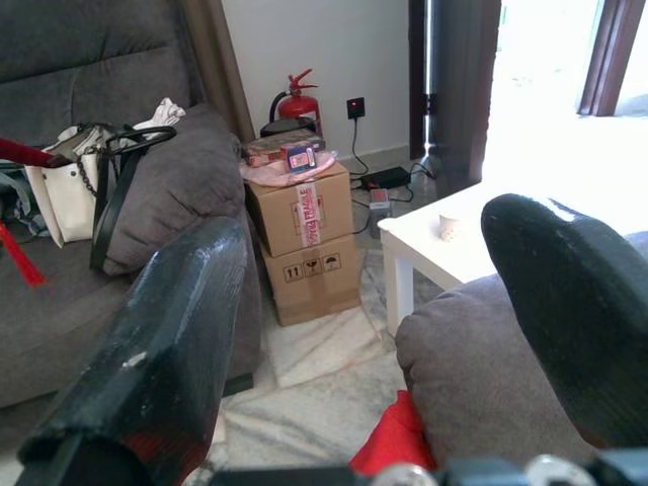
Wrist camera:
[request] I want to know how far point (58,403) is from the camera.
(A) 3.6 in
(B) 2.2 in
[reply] (B) 2.2 in
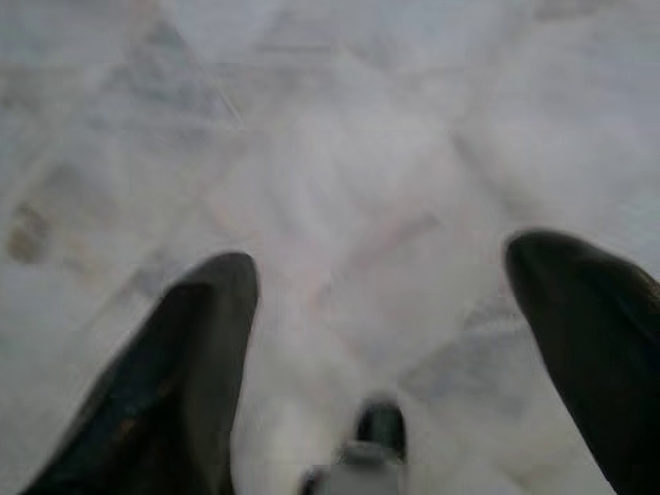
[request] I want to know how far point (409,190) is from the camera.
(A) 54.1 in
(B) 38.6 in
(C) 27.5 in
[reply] (C) 27.5 in
